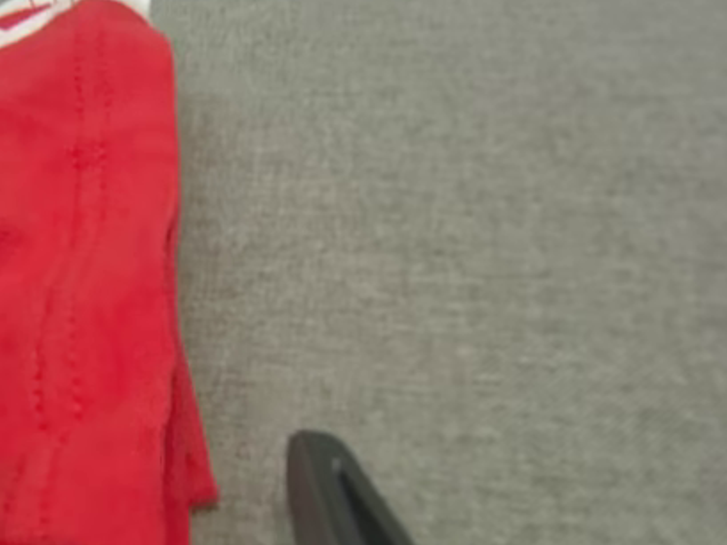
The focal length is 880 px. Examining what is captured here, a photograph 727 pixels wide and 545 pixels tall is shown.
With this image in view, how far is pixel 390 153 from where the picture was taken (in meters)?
0.17

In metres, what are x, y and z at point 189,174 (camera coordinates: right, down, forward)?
(-0.032, -0.019, 0.164)

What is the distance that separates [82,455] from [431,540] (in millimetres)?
46

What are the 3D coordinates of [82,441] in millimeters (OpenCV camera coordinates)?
(-32, 19, 97)

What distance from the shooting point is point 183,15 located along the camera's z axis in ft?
0.69

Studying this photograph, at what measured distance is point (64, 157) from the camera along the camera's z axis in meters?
0.14

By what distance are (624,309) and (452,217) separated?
0.03 m

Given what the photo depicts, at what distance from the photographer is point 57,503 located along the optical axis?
3.53 inches

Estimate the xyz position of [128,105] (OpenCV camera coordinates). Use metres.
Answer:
(-0.041, -0.030, 0.152)

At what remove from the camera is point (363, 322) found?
0.456 feet

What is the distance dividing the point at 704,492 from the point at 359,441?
0.143ft

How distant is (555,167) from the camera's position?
0.565ft

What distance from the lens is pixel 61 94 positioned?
154 mm

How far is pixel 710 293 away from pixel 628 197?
0.080 ft

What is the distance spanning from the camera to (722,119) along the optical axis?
0.19 meters

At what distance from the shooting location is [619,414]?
131 millimetres
